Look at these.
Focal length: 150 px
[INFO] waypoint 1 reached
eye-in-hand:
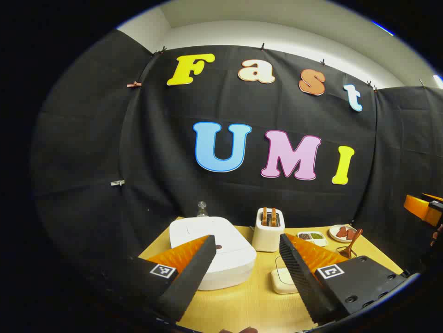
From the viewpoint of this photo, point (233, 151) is 80.2 cm away.
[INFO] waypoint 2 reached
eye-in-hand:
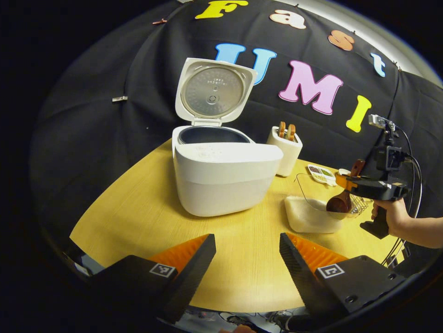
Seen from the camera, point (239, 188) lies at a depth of 28.2 cm.
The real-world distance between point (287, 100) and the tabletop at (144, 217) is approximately 82.6 cm.
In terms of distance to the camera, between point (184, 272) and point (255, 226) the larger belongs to point (255, 226).
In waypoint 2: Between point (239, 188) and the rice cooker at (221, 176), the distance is 5.7 cm.
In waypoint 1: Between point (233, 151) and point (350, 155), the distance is 74.4 cm.
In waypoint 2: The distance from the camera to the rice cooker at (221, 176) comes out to 24.8 cm.
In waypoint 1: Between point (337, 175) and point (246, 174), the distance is 57.8 cm.
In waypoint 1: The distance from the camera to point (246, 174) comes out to 80.5 cm.
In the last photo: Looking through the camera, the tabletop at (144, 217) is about 30.6 cm away.
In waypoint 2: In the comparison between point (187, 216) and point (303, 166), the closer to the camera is point (187, 216).
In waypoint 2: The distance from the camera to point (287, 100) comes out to 64.8 cm.
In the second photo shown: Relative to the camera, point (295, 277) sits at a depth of 7.3 cm.
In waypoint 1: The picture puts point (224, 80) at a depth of 75.1 cm.
